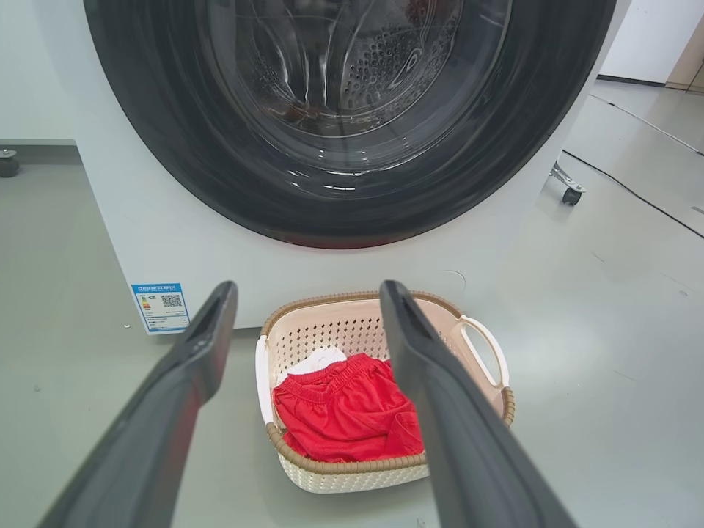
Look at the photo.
The depth at the point at (460, 203) is 489 millimeters.
The vector from the point at (633, 484) to the point at (460, 203) has a length of 518 millimeters.
The point at (141, 28) lies at roughly 300 millimeters from the camera.
From where the picture was taken, the basket near (351, 330) is about 552 millimeters away.
The point at (523, 72) appears at a camera distance of 421 millimeters.
In this image, the depth of the point at (10, 224) is roughly 750 millimeters.
